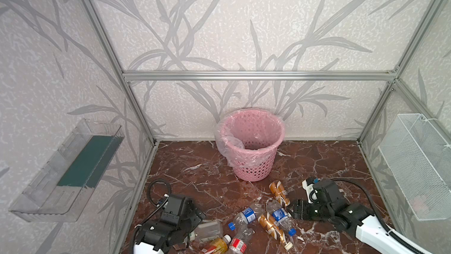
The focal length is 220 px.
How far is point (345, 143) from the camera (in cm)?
123.9
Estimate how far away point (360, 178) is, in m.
1.083
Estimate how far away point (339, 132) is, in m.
1.267
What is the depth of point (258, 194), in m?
1.019
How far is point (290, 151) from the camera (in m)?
1.193
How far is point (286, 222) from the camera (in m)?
0.926
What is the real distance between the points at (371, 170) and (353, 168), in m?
0.129
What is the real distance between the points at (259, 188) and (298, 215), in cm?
32.4
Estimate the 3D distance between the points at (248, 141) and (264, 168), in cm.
21.2
